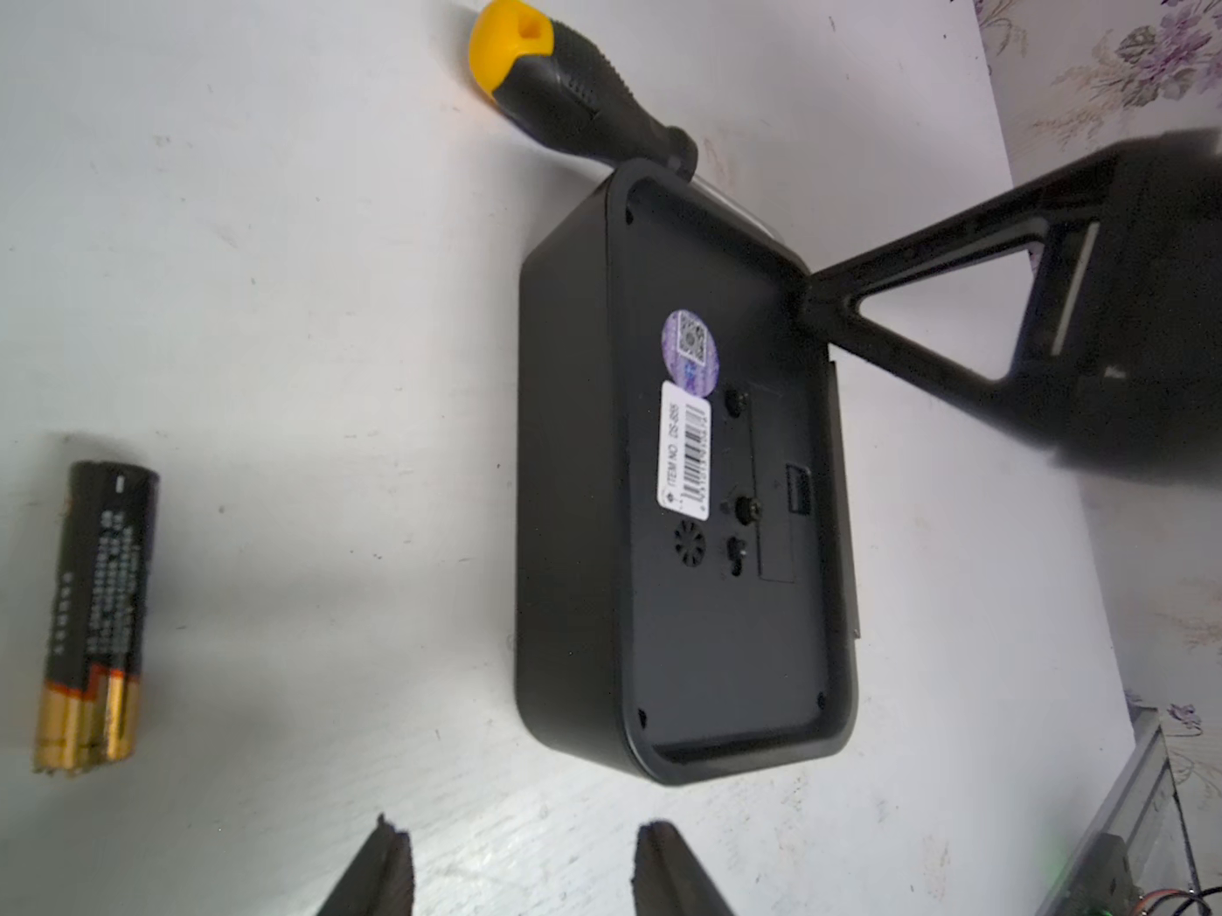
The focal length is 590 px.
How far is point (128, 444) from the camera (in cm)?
11.6
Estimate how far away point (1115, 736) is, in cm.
46.5
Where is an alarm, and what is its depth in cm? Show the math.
Location: (681, 507)
Edges: (685, 179), (685, 781)
Size in the image = 781 - 179 = 602 px
Real size: about 14.6 cm
Distance from the camera = focal length * real size / size in the image = 590 * 14.6 / 602 = 14.3 cm
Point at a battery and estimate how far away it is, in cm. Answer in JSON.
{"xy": [93, 618], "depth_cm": 9.9}
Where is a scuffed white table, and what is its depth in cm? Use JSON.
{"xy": [245, 271], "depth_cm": 13.2}
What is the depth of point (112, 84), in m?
0.122
